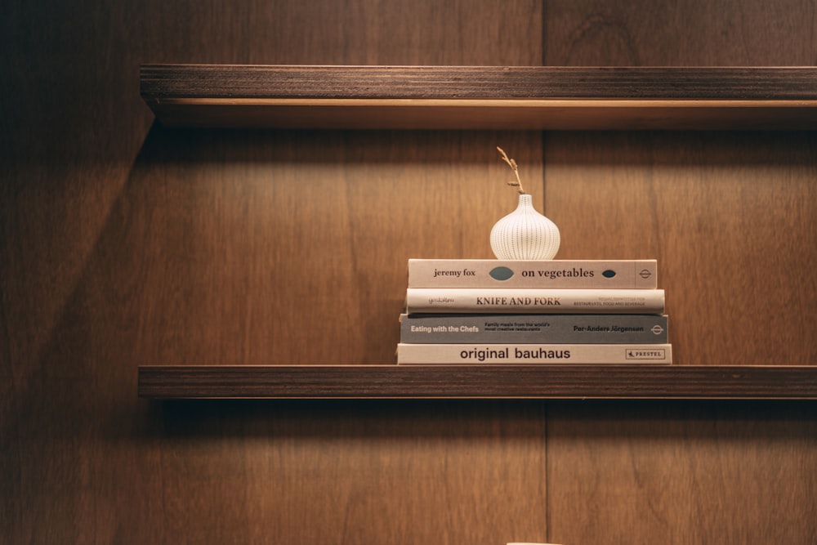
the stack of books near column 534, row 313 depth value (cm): 120.9
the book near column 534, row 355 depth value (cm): 120.1
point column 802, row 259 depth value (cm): 133.3
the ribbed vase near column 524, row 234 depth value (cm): 123.7
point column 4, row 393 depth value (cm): 129.8
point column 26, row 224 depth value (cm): 131.5
